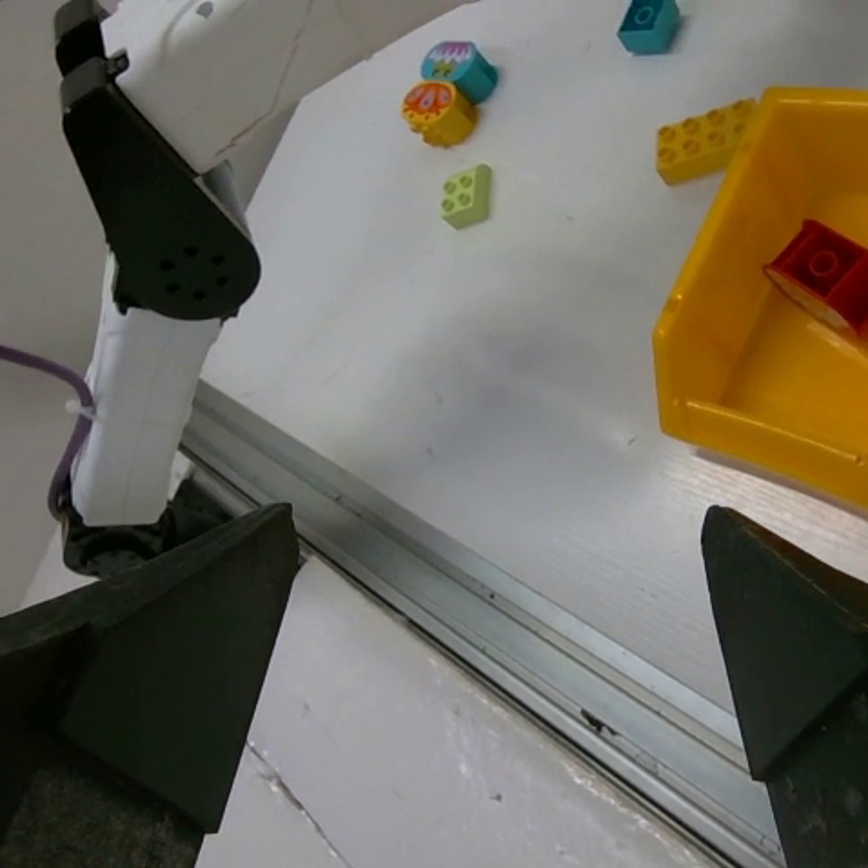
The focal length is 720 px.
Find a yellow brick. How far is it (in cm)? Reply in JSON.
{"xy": [696, 146], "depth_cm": 44.0}
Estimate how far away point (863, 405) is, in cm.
36.0
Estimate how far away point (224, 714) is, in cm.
11.5
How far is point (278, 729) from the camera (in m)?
0.53
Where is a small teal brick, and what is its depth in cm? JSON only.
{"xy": [643, 40], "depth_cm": 49.7}
